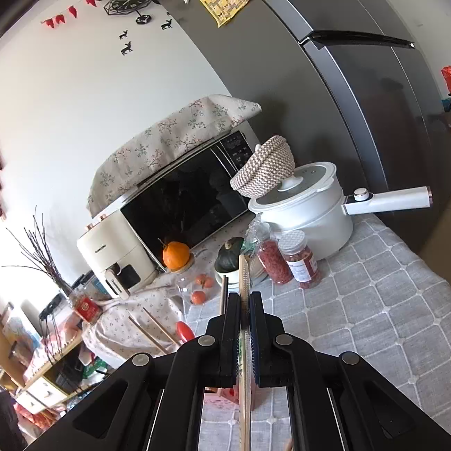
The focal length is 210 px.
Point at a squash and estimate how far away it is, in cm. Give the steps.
Position in the image: (175, 252)
Endpoints: (176, 241), (176, 270)
Apparent span = 270 - 241 = 29 px
Real span ≈ 7.6 cm
Distance = focal length * real span / apparent span = 210 * 7.6 / 29 = 55.0 cm
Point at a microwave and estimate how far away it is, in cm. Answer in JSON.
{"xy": [187, 201], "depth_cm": 62.2}
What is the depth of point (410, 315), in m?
0.255
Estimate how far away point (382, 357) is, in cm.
23.6
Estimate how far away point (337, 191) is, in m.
0.429
